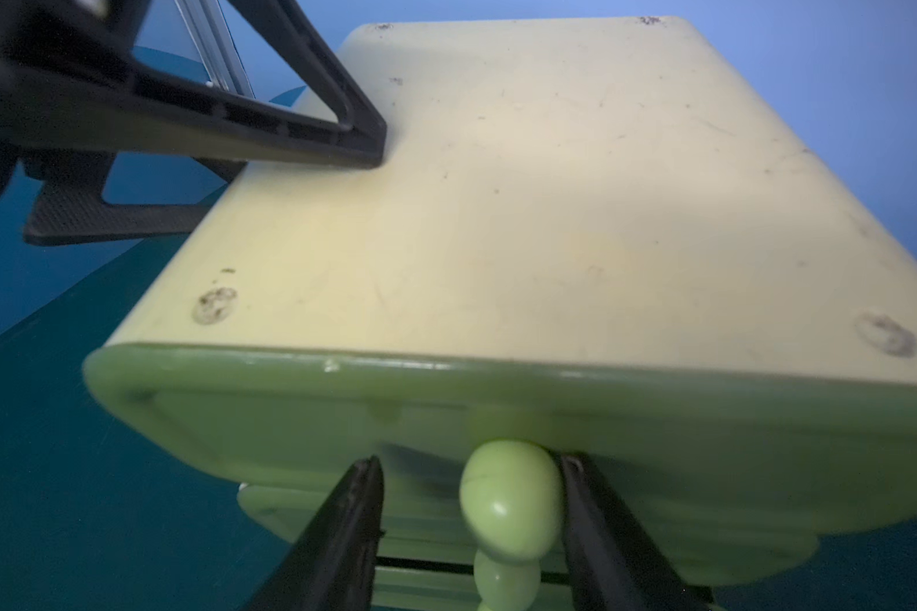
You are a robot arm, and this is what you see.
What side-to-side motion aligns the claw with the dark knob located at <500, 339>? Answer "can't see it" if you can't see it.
can't see it
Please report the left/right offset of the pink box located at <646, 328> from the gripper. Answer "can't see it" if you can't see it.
can't see it
Locate the top knob and estimate the distance from the camera (inches). Answer "can't see it" if you can't see it.
<511, 498>, 3.2 inches
